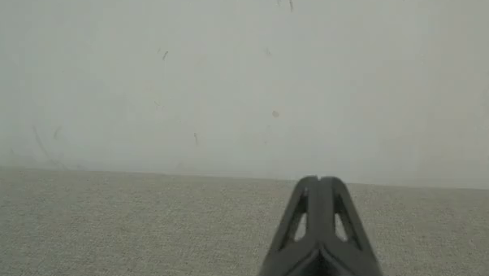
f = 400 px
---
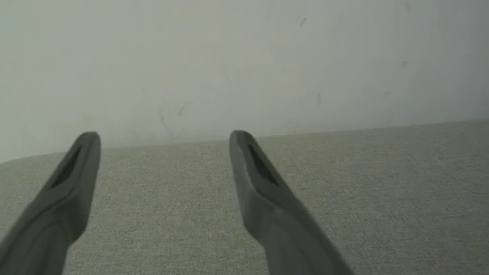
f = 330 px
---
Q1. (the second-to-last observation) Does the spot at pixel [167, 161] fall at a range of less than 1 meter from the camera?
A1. Yes

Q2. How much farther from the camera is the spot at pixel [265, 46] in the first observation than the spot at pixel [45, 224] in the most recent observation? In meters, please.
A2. 0.477 meters

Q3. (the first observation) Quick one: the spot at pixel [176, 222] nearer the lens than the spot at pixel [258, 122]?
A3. Yes

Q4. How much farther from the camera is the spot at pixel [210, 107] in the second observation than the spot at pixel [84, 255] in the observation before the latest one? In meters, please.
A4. 0.206 meters

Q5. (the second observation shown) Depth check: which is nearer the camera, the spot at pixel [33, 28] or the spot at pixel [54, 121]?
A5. The spot at pixel [33, 28]

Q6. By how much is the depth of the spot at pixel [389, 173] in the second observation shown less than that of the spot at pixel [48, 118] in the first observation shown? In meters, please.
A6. 0.339 meters

